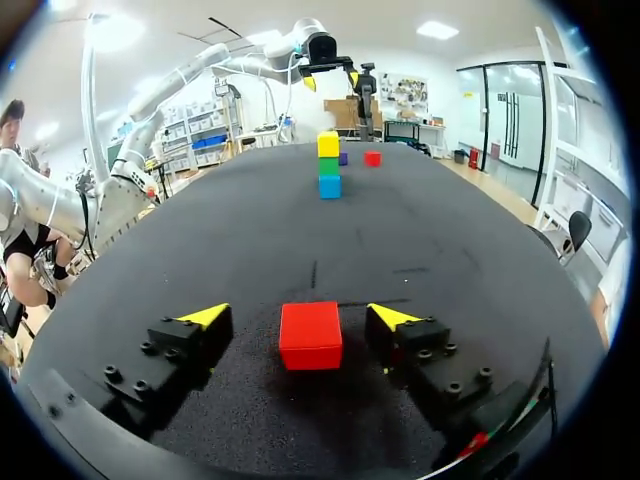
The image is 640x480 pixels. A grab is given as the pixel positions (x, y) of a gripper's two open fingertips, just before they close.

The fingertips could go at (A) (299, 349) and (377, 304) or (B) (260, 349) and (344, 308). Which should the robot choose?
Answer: B

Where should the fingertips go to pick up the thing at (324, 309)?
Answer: [[268, 345], [357, 341]]

